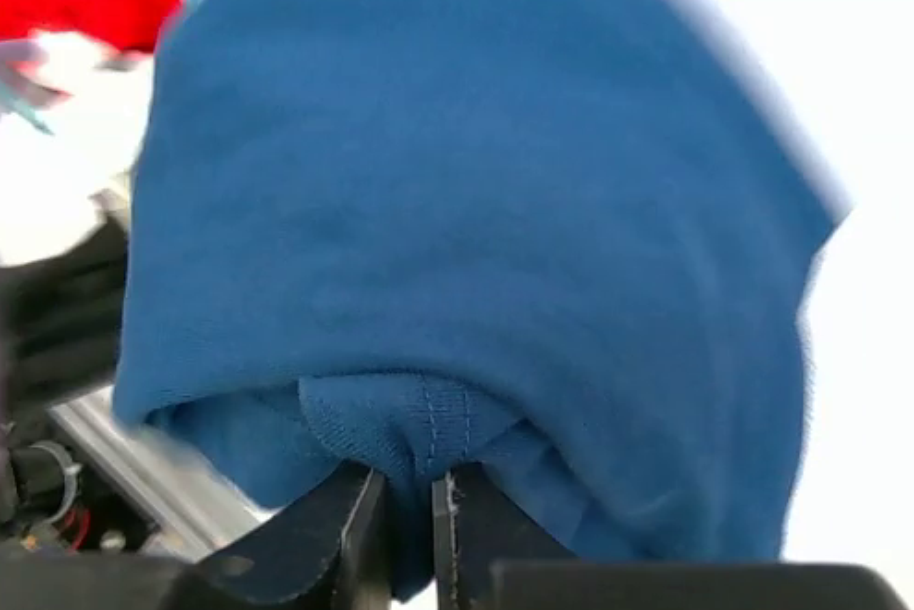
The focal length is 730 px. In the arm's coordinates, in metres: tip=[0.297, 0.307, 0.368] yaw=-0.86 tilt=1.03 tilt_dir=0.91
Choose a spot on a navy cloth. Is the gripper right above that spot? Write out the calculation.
Navy cloth: at (468, 211)
Where the gripper would land: (600, 436)
Offset right in the picture ≈ 0.014 m (measured parallel to the ground, though from here the point appears left of the landing spot)
Offset up in the picture ≈ 0.042 m
Picture right, in the arm's axes = (cos(yaw), sin(yaw)) = (cos(-0.86), sin(-0.86)) = (0.652, -0.758)
Picture up, in the arm's axes = (-sin(yaw), cos(yaw)) = (0.758, 0.652)
Move = offset right · picture right + offset up · picture up = 0.014 · (0.652, -0.758) + 0.042 · (0.758, 0.652) = (0.041, 0.017) m
Target = tip + move = (0.297, 0.307) + (0.041, 0.017) = (0.338, 0.324) m
Length of the move = √(0.041² + 0.017²) = 0.044 m
Lined up (within 0.02 m)? 0.044 ≥ 0.02, so no
